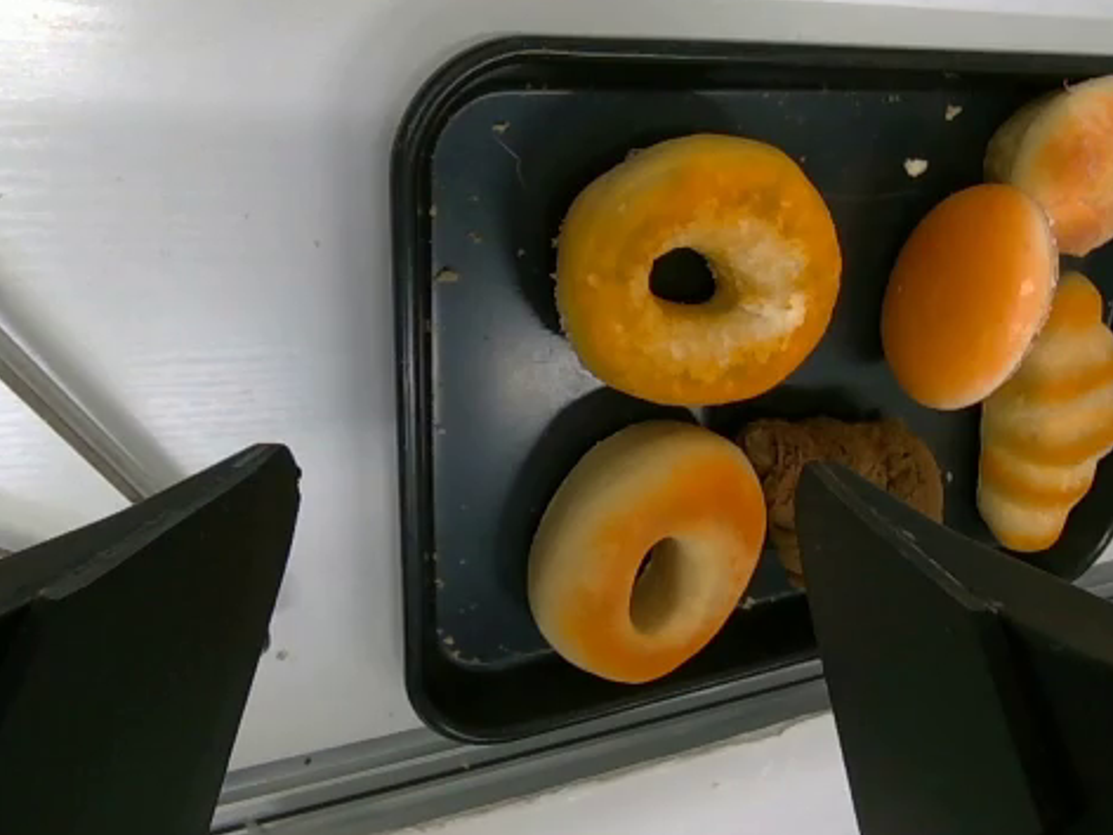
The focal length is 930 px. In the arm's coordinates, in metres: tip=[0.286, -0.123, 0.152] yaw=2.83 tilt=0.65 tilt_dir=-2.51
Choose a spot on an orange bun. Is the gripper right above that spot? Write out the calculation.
Orange bun: at (979, 265)
Going straight down, the gripper lands at: (361, 267)
Gap right in the image ~ 0.200 m
Gap up in the image ~ -0.010 m
Image right, in the arm's axes = (cos(yaw), sin(yaw)) = (cos(2.83), sin(2.83)) = (-0.952, 0.307)
Image up, in the arm's axes = (-sin(yaw), cos(yaw)) = (-0.307, -0.952)
Move = gap right * image right + gap up * image up = 0.200 * (-0.952, 0.307) + (-0.010) * (-0.307, -0.952) = (-0.187, 0.071) m
Goal = tip + move = (0.286, -0.123) + (-0.187, 0.071) = (0.099, -0.052) m
Length of the move = sqrt((-0.187)**2 + 0.071**2) = 0.200 m
Lined up (within 0.02 m)? 0.200 >= 0.02, so no
